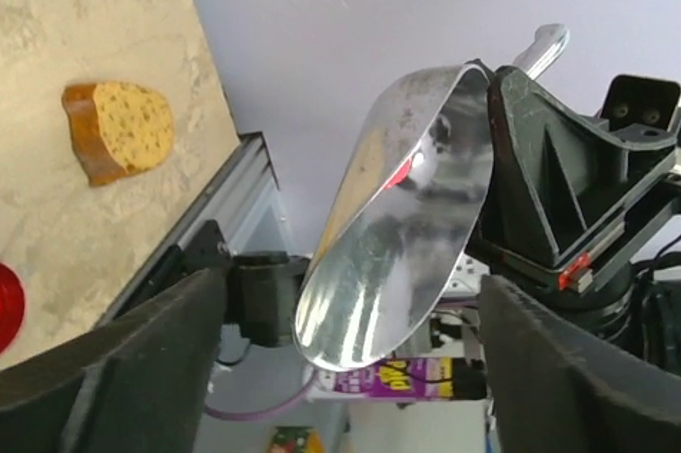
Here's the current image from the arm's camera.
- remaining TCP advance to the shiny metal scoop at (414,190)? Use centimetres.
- Roughly 4.1 centimetres ahead of the tips.
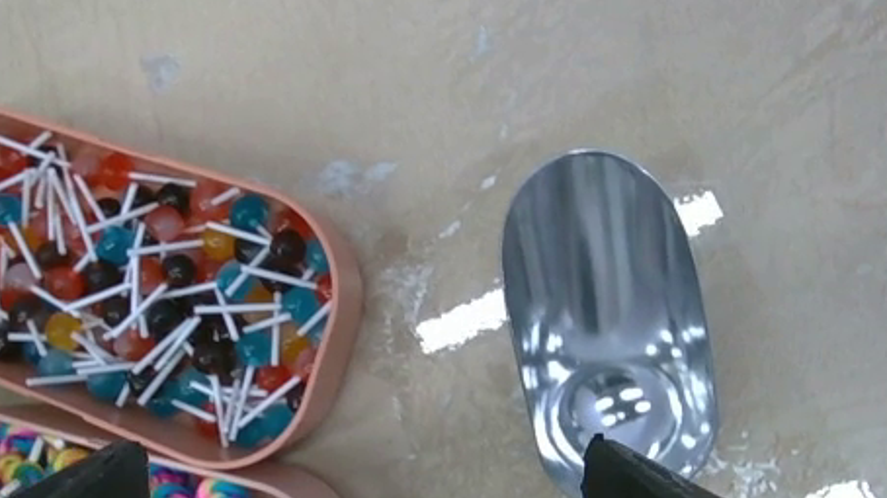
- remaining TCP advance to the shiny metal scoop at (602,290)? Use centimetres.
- Roughly 8.2 centimetres ahead of the tips.
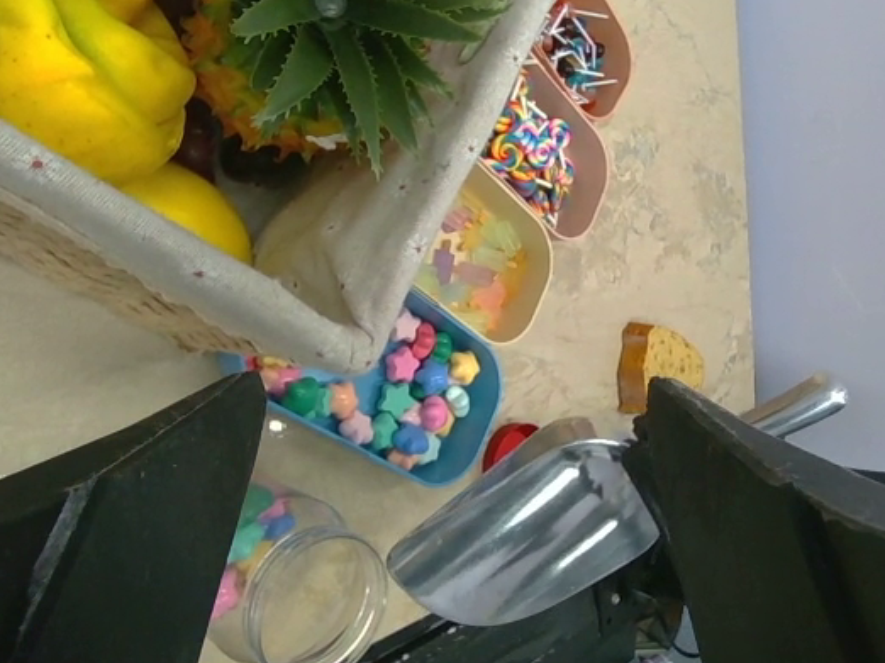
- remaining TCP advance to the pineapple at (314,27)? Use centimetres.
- Roughly 10.9 centimetres ahead of the tips.
